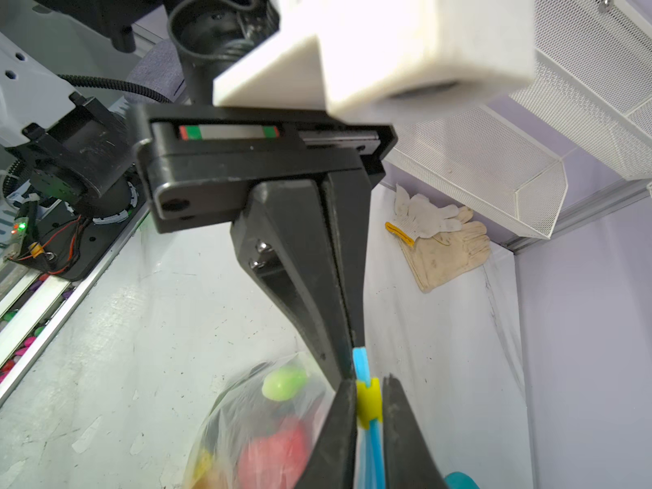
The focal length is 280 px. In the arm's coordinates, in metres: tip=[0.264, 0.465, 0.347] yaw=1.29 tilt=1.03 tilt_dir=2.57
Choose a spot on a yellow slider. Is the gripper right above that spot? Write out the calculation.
Yellow slider: at (367, 401)
Going straight down, the gripper lands at: (363, 393)
Gap right in the picture ≈ -0.001 m
Gap up in the picture ≈ -0.002 m
Picture right, in the arm's axes = (cos(yaw), sin(yaw)) = (cos(1.29), sin(1.29)) = (0.277, 0.961)
Picture up, in the arm's axes = (-sin(yaw), cos(yaw)) = (-0.961, 0.277)
Move = gap right · picture right + gap up · picture up = -0.001 · (0.277, 0.961) + (-0.002) · (-0.961, 0.277) = (0.002, -0.002) m
New position = tip + move = (0.264, 0.465) + (0.002, -0.002) = (0.266, 0.463) m
Length of the move = √(0.002² + (-0.002)²) = 0.003 m
Lined up (within 0.02 m)? 0.003 < 0.02, so yes
